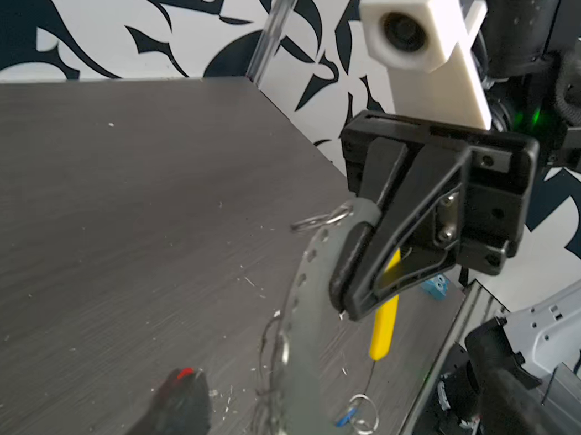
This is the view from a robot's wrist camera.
Of the two, the spot at (x=525, y=384) and the spot at (x=448, y=141), the farther is the spot at (x=525, y=384).
The distance separating the spot at (x=208, y=252) and the spot at (x=525, y=384) is roughly 17.3in.
The image puts the spot at (x=224, y=256) at a depth of 21.6in.
Between the spot at (x=208, y=252) and the spot at (x=43, y=268), the greater distance from the camera belongs to the spot at (x=208, y=252).
